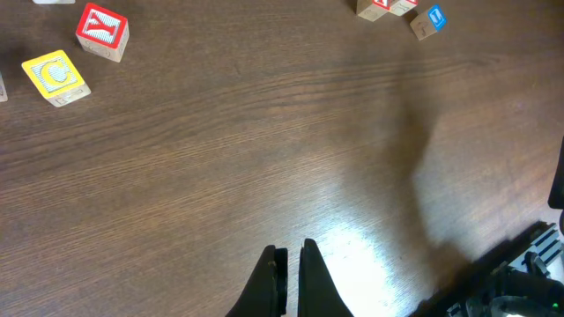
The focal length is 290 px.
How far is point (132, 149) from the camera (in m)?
0.27
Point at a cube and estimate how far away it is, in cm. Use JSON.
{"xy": [51, 71], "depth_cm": 21.8}
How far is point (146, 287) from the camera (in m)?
0.26
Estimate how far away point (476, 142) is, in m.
0.49
